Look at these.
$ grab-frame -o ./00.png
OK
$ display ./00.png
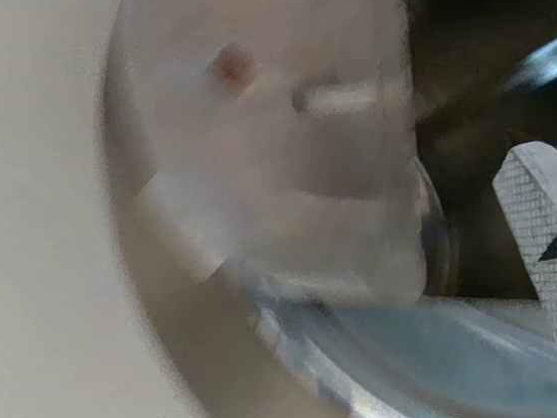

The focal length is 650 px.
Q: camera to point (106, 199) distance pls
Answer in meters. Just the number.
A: 0.219
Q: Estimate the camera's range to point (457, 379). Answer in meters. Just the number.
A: 0.234
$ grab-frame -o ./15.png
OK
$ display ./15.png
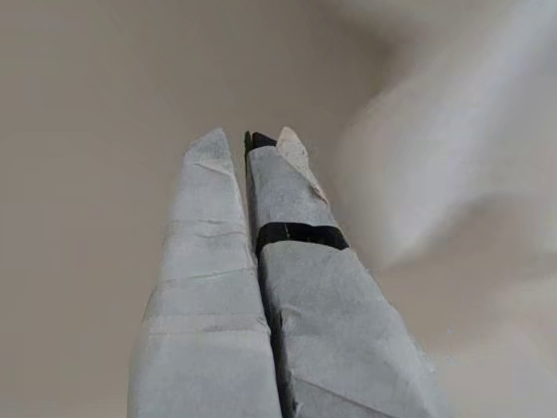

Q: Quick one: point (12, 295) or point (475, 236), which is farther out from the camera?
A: point (475, 236)
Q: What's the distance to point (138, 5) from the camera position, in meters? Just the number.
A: 0.354
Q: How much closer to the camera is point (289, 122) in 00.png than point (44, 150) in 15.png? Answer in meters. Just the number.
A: 0.070
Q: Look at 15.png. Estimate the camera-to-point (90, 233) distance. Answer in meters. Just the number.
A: 0.296
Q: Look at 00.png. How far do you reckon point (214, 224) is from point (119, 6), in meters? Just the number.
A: 0.091
